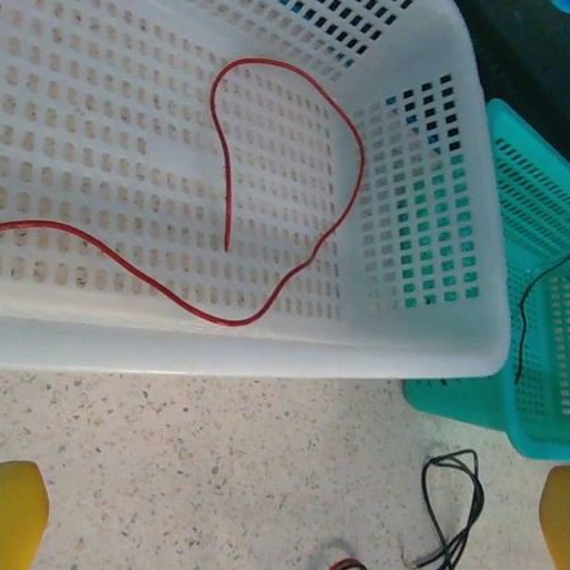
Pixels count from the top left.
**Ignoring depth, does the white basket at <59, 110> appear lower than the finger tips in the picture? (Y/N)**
N

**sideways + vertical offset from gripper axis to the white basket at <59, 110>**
119 millimetres to the left, 48 millimetres up

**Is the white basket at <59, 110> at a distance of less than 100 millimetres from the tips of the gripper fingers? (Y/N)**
N

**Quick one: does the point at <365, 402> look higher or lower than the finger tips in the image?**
higher

